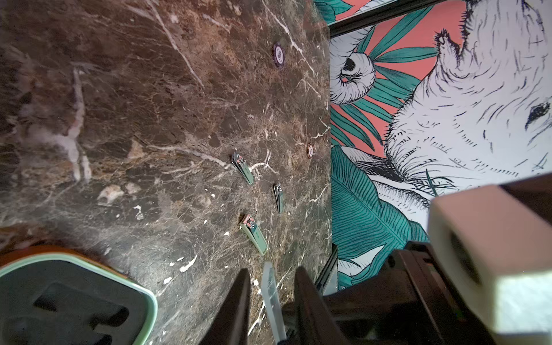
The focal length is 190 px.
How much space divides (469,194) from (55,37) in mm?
228

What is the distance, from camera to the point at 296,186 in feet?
1.40

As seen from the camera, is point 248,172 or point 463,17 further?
point 463,17

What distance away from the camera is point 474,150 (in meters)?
0.49

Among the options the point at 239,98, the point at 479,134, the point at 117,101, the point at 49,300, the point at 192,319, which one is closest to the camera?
the point at 49,300

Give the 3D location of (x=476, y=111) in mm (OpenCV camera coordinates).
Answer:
(517, -131, 487)

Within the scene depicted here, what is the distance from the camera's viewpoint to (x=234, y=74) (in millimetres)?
258

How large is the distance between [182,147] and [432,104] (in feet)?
2.13

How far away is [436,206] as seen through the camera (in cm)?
7.1

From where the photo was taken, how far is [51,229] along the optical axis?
4.78 inches

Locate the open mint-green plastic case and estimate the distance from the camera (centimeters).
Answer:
(146, 298), 15.5 centimeters

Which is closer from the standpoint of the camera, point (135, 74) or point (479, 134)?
point (135, 74)

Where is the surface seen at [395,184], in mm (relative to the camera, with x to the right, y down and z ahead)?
(385, 49, 599)

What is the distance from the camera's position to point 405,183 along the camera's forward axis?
58.4cm

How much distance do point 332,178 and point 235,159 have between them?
530mm

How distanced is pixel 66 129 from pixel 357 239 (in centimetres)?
75.2

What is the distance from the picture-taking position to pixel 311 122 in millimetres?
495

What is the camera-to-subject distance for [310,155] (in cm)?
48.3
